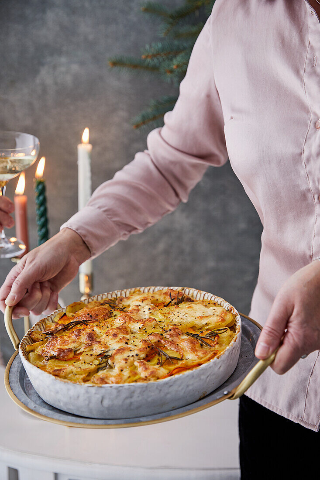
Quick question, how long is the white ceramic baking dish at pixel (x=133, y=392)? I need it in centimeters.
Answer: about 25.0 centimeters
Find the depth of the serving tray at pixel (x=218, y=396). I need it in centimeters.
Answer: about 76.5 centimeters
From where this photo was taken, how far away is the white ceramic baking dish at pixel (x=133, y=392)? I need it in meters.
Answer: about 0.742 meters
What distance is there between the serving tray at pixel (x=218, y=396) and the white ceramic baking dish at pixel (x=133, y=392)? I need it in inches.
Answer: about 4.2 inches
